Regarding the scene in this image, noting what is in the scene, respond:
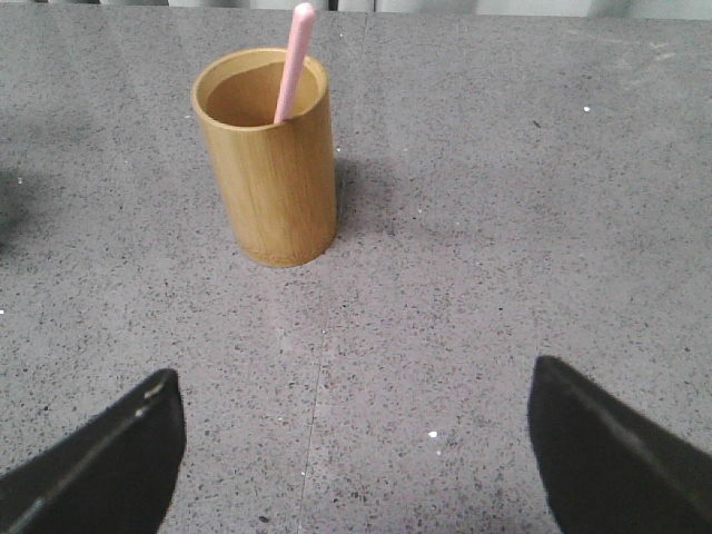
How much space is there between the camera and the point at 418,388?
34.2 cm

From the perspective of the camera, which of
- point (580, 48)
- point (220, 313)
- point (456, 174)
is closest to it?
point (220, 313)

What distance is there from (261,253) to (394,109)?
212mm

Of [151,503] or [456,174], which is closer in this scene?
[151,503]

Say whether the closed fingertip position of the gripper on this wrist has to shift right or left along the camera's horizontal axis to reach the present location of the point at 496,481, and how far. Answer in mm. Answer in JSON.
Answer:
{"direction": "right", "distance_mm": 77}

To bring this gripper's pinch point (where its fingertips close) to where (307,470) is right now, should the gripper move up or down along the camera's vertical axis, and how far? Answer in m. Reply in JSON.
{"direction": "down", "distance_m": 0.091}

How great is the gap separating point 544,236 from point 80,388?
338 mm

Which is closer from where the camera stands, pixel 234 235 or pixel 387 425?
pixel 387 425

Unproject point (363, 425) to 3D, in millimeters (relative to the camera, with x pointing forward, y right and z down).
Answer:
(328, 6, 102)

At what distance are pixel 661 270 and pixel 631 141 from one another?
142 millimetres

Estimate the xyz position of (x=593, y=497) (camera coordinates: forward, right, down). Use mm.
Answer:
(89, 39, 39)

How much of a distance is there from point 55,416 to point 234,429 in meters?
0.110

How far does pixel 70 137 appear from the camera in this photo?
1.636ft

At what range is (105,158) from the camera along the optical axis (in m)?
0.480

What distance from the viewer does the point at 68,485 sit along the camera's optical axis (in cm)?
7.2

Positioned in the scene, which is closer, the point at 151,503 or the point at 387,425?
the point at 151,503

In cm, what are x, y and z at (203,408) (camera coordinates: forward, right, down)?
(33.6, -9.1, 9.4)

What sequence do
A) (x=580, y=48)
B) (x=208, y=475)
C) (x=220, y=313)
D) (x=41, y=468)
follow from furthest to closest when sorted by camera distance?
(x=580, y=48) > (x=220, y=313) > (x=208, y=475) > (x=41, y=468)

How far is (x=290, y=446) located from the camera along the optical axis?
12.65 inches

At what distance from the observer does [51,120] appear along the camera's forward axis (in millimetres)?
513

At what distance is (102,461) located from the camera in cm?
8.0

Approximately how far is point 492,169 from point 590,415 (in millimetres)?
396

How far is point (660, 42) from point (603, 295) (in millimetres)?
347

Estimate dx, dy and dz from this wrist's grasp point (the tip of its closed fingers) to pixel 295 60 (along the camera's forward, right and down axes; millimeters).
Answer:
(132, -29, -119)

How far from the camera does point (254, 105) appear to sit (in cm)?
36.9

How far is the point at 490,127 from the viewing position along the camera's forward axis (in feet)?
1.633

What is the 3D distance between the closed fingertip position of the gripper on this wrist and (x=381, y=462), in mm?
217
